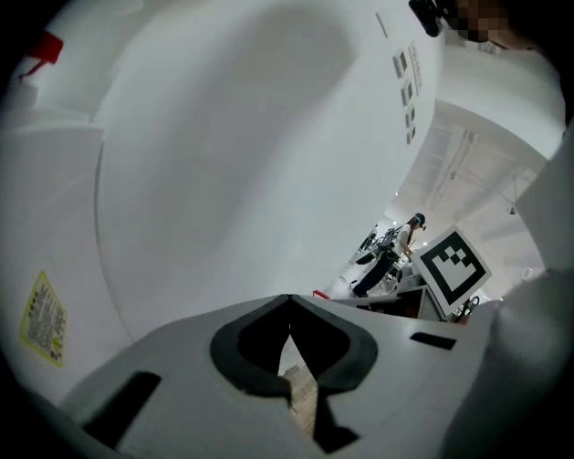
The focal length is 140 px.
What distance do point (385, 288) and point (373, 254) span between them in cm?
223.8

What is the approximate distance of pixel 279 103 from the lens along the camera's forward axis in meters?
0.175

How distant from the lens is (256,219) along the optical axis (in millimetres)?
287

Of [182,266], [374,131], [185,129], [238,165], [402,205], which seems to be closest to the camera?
[185,129]

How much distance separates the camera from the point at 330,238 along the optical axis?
1.841 feet

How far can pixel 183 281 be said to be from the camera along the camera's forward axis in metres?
0.257

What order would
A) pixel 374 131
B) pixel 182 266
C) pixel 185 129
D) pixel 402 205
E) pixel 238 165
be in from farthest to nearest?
pixel 402 205
pixel 374 131
pixel 182 266
pixel 238 165
pixel 185 129

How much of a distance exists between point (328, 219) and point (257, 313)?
43.1cm

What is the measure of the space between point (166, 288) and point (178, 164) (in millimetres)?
268

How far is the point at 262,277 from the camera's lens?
0.429 metres

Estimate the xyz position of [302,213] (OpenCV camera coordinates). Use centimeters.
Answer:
(4.2, -4.2, 36.5)

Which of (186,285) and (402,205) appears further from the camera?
(402,205)

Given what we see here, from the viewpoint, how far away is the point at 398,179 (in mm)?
722

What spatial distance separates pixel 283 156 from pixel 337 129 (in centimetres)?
15.8

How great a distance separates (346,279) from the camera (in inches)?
108.56

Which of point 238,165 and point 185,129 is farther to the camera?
point 238,165

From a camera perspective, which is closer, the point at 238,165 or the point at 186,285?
the point at 238,165

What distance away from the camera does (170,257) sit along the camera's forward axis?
0.695ft

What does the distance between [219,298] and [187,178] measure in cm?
35.2

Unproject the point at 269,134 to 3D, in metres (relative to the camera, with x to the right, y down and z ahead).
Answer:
(-0.029, -0.157, 0.200)

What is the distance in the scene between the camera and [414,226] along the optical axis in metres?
1.787

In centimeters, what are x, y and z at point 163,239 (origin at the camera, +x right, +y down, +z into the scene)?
(-21.1, 1.8, 18.9)

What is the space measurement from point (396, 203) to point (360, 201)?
240.37 inches
